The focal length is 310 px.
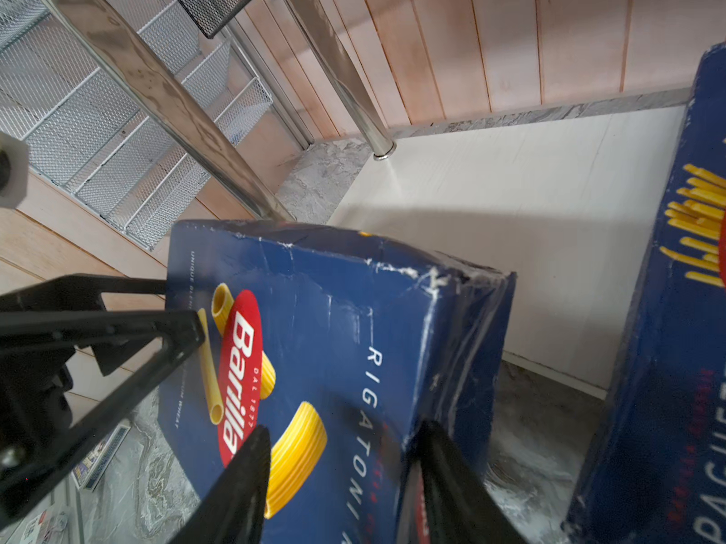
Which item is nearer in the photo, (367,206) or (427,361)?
(427,361)

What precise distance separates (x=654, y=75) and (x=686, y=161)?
10.39 inches

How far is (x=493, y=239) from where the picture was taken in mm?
239

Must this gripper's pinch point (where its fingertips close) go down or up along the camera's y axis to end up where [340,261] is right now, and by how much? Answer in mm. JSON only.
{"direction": "up", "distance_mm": 52}

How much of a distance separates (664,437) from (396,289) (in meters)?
0.113

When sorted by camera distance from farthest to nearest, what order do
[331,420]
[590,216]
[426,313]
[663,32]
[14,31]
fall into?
[14,31]
[663,32]
[590,216]
[331,420]
[426,313]

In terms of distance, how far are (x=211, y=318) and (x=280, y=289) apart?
0.199 feet

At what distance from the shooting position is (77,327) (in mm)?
102

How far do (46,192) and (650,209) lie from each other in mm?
707

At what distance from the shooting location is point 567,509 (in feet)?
0.423

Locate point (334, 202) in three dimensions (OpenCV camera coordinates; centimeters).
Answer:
(-5.0, -10.8, 50.0)

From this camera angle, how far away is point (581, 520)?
0.119 metres

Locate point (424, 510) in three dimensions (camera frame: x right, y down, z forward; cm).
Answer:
(1.7, 6.2, 8.7)

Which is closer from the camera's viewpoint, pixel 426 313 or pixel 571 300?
pixel 426 313

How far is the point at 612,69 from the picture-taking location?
0.355 meters

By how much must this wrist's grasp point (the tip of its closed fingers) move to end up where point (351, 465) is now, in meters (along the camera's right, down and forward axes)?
(0.005, 0.008, 0.001)

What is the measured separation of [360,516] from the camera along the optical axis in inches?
3.67

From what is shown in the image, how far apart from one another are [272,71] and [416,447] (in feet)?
2.349

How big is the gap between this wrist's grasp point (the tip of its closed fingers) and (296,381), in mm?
28

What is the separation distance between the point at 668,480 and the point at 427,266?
111mm

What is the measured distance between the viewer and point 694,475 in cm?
10.9

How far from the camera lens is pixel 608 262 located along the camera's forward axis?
19.4cm

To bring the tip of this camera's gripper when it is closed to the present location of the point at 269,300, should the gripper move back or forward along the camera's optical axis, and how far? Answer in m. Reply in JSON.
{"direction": "forward", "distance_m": 0.030}

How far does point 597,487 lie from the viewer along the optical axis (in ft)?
0.398

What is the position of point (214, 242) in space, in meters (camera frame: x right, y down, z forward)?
(-0.078, -0.015, 0.152)

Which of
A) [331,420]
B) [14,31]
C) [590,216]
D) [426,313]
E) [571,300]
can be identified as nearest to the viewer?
[426,313]

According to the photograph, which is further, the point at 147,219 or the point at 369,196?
the point at 147,219
